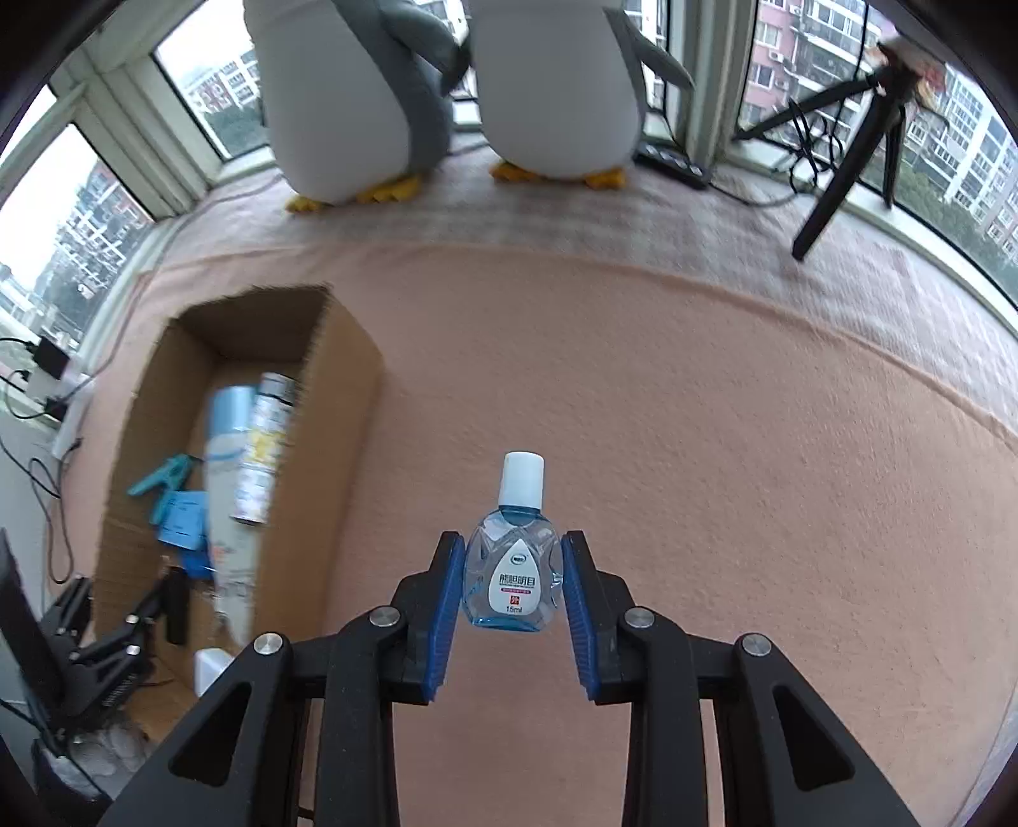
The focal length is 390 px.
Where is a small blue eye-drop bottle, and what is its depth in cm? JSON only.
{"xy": [514, 552], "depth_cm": 10.8}
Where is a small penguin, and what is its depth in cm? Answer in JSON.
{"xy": [358, 119], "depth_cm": 20.5}
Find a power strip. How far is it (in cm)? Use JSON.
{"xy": [666, 159], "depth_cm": 24.1}
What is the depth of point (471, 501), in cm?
18.3
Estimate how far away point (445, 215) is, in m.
0.257
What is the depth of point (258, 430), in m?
0.172
